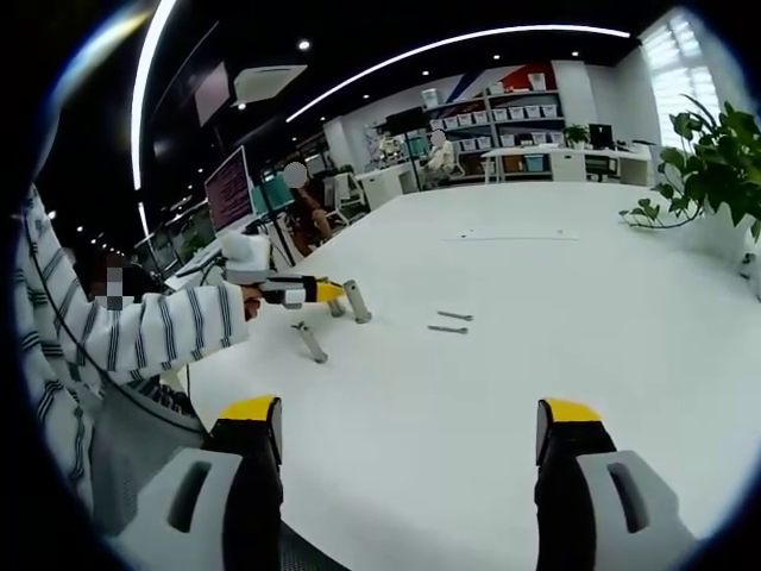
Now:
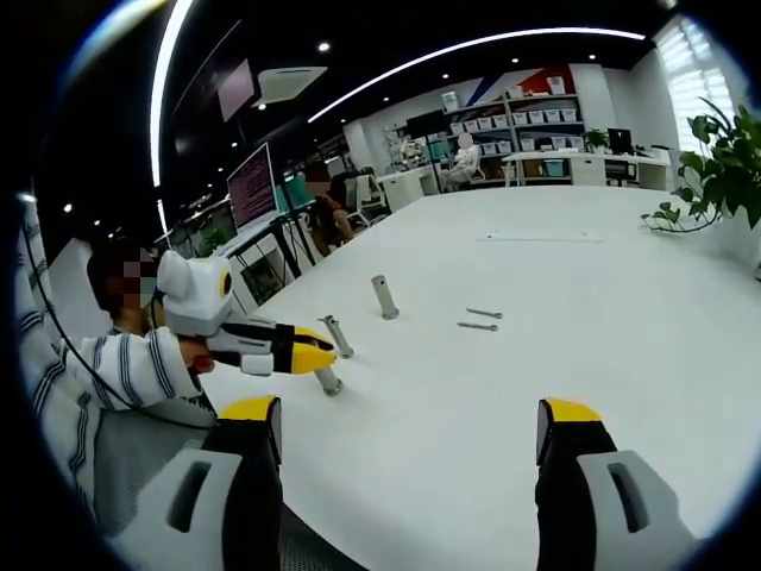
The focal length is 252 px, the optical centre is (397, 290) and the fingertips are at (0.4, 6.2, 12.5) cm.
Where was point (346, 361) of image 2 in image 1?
[320, 366]
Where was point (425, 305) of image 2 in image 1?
[398, 306]
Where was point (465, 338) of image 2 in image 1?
[436, 341]
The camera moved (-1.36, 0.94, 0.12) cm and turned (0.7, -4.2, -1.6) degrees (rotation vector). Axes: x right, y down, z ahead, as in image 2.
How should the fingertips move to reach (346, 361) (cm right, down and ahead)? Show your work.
In image 1: (320, 366)
Lens distortion: small
Corrected for the turn = (320, 366) rotated by (-0.7, 4.2, 1.6) degrees = (337, 366)
Shift in x = 337 - 346 = -9 px, too small to triangulate
Depth ~ 31.8 cm
Right of the camera ~ -6.7 cm
Down from the camera ~ 9.2 cm
Offset = (right, down, depth) - fingertips = (-6.7, 9.2, 31.8) - (0.4, 6.2, 12.5) = (-7.1, 3.0, 19.3) cm
Would closing now pinch that exact spot? no
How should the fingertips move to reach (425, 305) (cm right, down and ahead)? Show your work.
In image 1: (398, 306)
Lens distortion: small
Corrected for the turn = (398, 306) rotated by (-0.7, 4.2, 1.6) degrees = (416, 309)
Shift in x = 416 - 425 = -9 px, too small to triangulate
Depth ~ 37.8 cm
Right of the camera = (x - centre x) * depth / focal length = (425 - 397) * 37.8 / 252 = 4.2 cm
Down from the camera = (y - centre y) * depth / focal length = (305 - 290) * 37.8 / 252 = 2.2 cm
Offset = (right, down, depth) - fingertips = (4.2, 2.2, 37.8) - (0.4, 6.2, 12.5) = (3.8, -4.0, 25.3) cm
Would closing now pinch that exact spot? no
